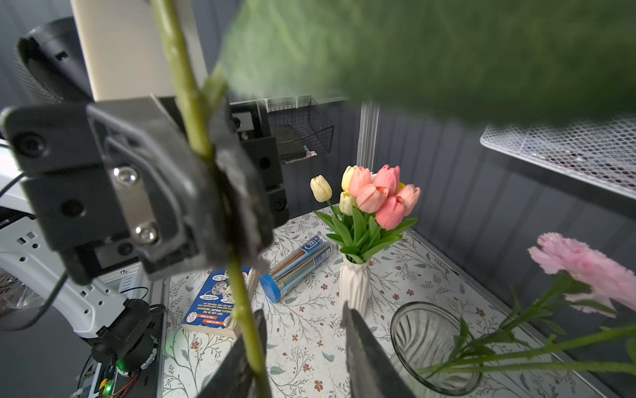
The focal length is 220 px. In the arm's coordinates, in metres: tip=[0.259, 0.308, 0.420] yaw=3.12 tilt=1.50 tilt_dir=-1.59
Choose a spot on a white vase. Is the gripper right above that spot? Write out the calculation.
White vase: pixel (354, 272)
Where the gripper would land: below the picture
Gap right in the picture ≈ 0.078 m
Gap up in the picture ≈ 0.233 m
Picture right, in the arm's axes = (cos(yaw), sin(yaw)) = (cos(3.12), sin(3.12)) = (-1.000, 0.022)
Picture up, in the arm's axes = (-sin(yaw), cos(yaw)) = (-0.022, -1.000)
Move = gap right × picture right + gap up × picture up = 0.078 × (-1.000, 0.022) + 0.233 × (-0.022, -1.000) = (-0.083, -0.231) m
Goal = tip + move = (0.259, 0.308) + (-0.083, -0.231) = (0.176, 0.077) m
Length of the move = √((-0.083)² + (-0.231)²) = 0.245 m
Lined up (within 0.02 m)? 0.245 ≥ 0.02, so no
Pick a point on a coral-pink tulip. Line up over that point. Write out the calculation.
Coral-pink tulip: pixel (372, 195)
Where the gripper would land: below the picture
Gap right in the picture ≈ 0.081 m
Gap up in the picture ≈ 0.198 m
Picture right, in the arm's axes = (cos(yaw), sin(yaw)) = (cos(3.12), sin(3.12)) = (-1.000, 0.022)
Picture up, in the arm's axes = (-sin(yaw), cos(yaw)) = (-0.022, -1.000)
Move = gap right × picture right + gap up × picture up = 0.081 × (-1.000, 0.022) + 0.198 × (-0.022, -1.000) = (-0.085, -0.196) m
Goal = tip + move = (0.259, 0.308) + (-0.085, -0.196) = (0.174, 0.112) m
Length of the move = √((-0.085)² + (-0.196)²) = 0.214 m
Lined up before moving (within 0.02 m)? 0.214 ≥ 0.02, so no
